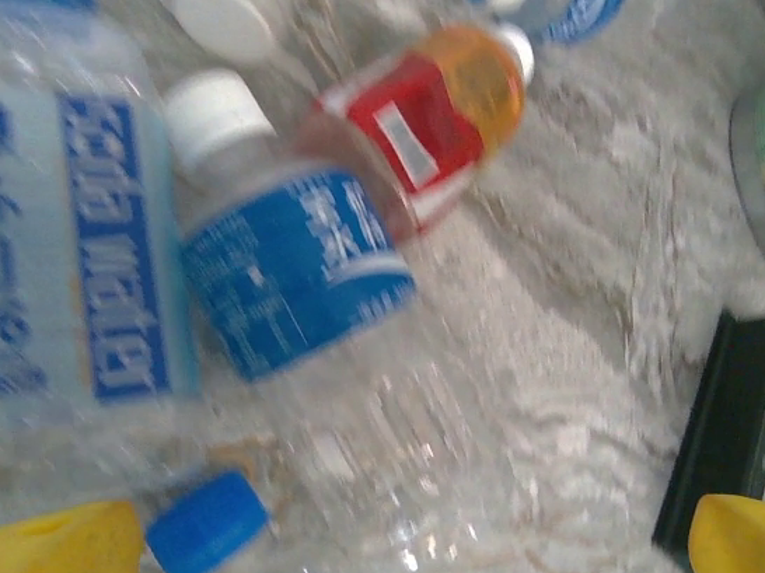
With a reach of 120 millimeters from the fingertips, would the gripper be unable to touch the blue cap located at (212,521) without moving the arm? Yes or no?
no
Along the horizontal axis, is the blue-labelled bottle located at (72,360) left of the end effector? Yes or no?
yes
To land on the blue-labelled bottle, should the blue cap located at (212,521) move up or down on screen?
up
